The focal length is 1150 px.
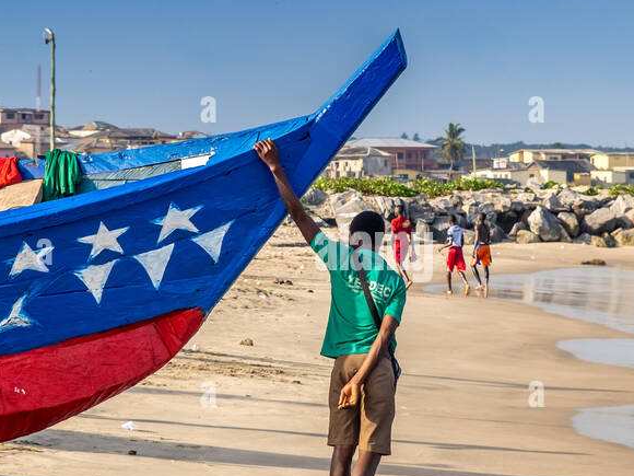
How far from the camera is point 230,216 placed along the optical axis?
7077 mm

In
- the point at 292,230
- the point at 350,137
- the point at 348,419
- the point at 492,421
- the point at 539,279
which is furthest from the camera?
the point at 292,230

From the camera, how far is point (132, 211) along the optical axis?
6.91 metres

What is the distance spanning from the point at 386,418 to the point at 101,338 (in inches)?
78.6

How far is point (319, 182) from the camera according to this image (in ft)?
201

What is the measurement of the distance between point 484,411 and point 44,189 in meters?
5.64

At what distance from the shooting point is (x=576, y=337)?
18.9 m

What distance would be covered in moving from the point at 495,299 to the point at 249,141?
687 inches

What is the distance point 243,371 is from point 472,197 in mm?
40262

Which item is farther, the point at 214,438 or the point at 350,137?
the point at 214,438

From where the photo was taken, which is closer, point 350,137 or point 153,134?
point 350,137

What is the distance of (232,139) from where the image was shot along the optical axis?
8.04 metres

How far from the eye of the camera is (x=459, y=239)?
26.1 m

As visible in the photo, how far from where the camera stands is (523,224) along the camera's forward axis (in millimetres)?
45444

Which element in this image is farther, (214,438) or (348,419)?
(214,438)

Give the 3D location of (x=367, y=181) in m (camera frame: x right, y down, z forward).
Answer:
(2.44, -2.70, 55.13)

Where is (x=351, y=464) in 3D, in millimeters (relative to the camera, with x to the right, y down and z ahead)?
(192, 1263, 6378)

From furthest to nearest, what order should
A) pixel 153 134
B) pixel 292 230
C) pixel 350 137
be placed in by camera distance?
1. pixel 153 134
2. pixel 292 230
3. pixel 350 137

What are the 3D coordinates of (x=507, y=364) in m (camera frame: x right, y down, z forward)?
(2.57, 1.71, 15.37)

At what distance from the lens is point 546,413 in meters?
11.8

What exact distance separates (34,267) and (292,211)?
1602 mm

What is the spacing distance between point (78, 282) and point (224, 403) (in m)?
4.20

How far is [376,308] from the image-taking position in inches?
235
